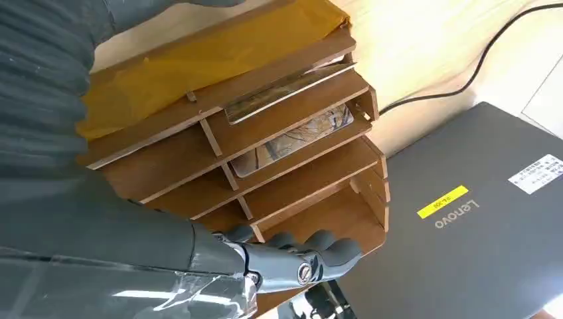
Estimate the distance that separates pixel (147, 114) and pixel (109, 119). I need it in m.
0.020
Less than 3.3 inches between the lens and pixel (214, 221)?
no
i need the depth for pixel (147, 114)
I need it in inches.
6.0
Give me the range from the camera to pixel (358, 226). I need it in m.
0.268
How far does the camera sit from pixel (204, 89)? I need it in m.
0.161
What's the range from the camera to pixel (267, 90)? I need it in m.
0.167
